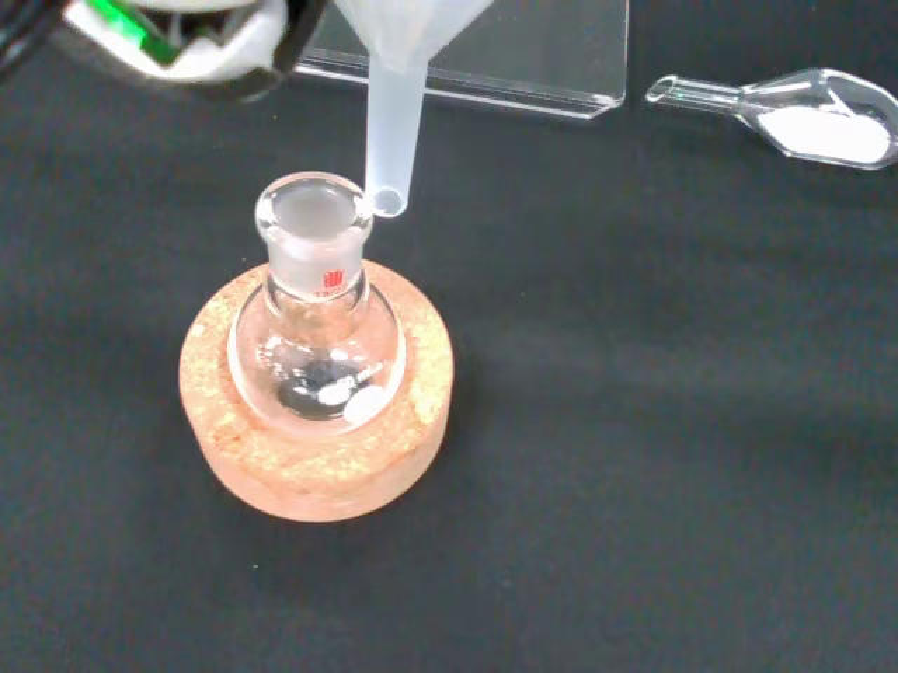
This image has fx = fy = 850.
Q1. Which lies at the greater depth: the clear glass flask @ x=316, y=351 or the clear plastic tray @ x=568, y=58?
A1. The clear plastic tray.

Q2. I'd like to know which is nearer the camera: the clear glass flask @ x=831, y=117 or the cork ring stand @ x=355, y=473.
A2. The cork ring stand, by the look of it.

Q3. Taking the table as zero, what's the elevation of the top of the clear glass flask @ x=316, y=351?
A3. Its top is 9.0 centimeters up.

